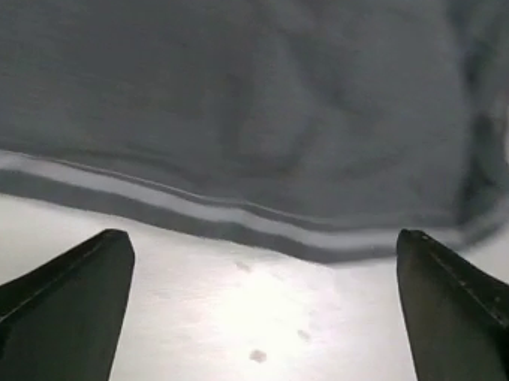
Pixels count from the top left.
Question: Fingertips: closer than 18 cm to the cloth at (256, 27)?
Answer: yes

